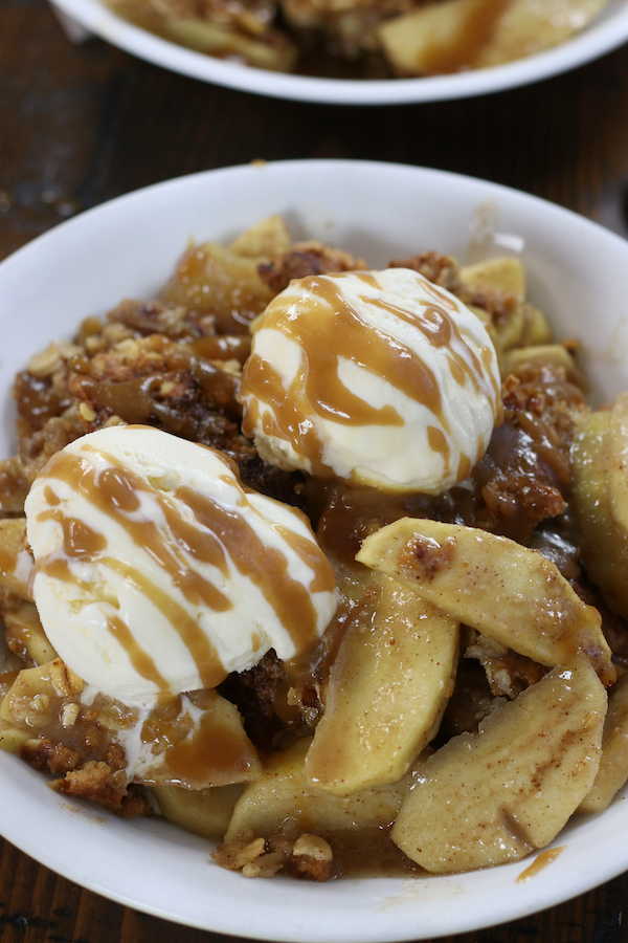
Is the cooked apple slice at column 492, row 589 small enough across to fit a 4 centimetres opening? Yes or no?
Yes.
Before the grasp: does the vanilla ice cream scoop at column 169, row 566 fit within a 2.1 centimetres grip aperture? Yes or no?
No.
